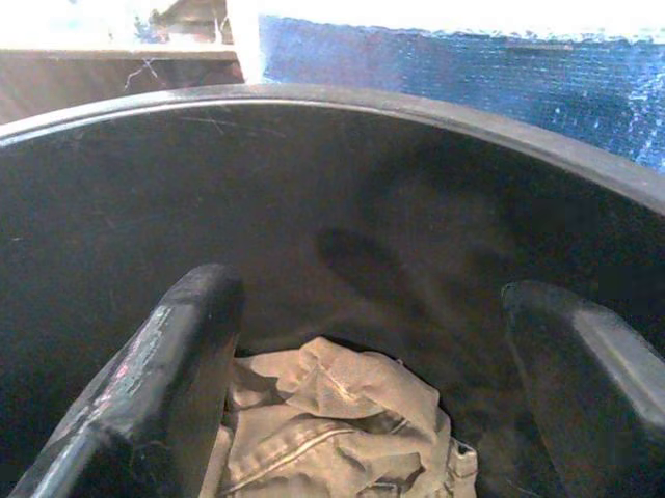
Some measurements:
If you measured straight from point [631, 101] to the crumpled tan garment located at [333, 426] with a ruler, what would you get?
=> 22.0cm.
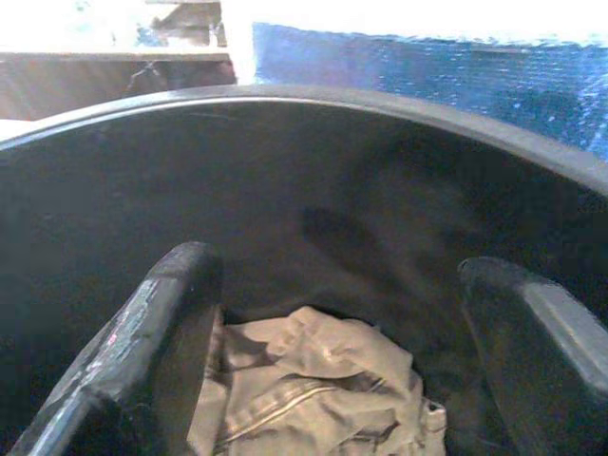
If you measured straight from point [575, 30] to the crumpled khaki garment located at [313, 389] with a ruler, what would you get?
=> 22.7cm.
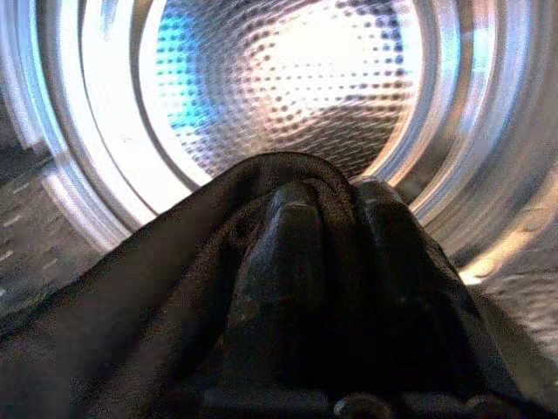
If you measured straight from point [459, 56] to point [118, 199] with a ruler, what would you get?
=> 44.4cm.
